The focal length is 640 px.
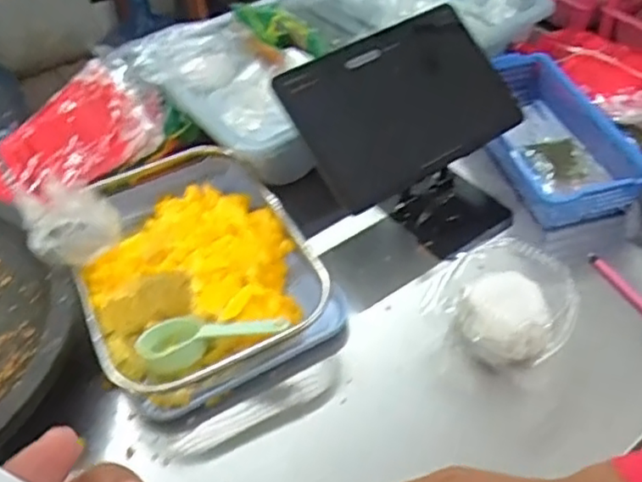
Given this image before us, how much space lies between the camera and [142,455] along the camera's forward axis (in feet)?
1.768

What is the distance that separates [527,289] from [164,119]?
442 mm

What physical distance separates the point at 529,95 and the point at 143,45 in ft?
1.615

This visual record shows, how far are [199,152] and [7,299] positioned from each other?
253 mm

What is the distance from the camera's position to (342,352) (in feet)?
2.051

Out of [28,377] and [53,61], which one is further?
[53,61]

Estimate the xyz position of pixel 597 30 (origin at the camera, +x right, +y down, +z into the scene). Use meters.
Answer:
(0.380, -0.289, 0.877)

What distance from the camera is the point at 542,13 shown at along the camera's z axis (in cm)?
82.3

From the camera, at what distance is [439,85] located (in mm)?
713

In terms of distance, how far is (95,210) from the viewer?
0.661 meters

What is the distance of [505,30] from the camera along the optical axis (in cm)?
85.0

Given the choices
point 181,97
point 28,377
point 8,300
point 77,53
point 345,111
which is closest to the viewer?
point 28,377

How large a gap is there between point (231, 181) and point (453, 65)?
292mm

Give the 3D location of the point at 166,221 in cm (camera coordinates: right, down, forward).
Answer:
(-15.8, -2.0, 65.2)

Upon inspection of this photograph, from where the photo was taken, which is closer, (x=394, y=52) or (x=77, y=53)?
(x=394, y=52)

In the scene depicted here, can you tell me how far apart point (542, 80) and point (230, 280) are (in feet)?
1.580

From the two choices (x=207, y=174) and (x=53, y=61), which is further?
(x=53, y=61)

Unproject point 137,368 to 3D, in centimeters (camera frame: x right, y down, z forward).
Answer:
(-16.9, 11.8, 58.8)

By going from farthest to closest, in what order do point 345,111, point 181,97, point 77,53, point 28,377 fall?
1. point 77,53
2. point 181,97
3. point 345,111
4. point 28,377

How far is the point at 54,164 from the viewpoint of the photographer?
0.748 metres

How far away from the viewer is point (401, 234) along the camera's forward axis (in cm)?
69.6

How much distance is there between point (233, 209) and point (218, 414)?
20.9cm

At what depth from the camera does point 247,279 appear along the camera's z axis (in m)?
0.613
